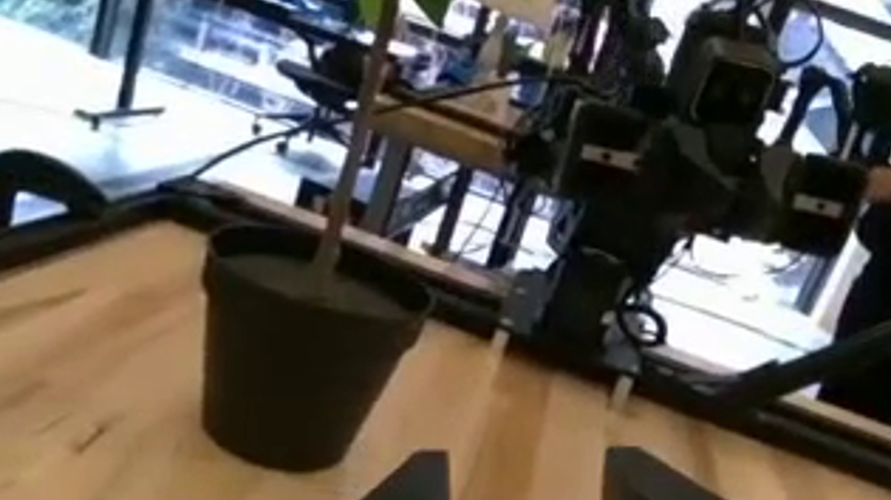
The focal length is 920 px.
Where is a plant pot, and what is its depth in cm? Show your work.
Position in the image: (306, 351)
Endpoints: (207, 319), (384, 386)
Apparent span = sqrt((384 - 207)^2 + (386 - 319)^2) = 189 px
True span: about 9.4 cm
Depth = focal length * true span / apparent span = 920 * 9.4 / 189 = 45.8 cm
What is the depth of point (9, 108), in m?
4.157
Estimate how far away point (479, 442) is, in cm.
58.5
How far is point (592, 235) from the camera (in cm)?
73.2
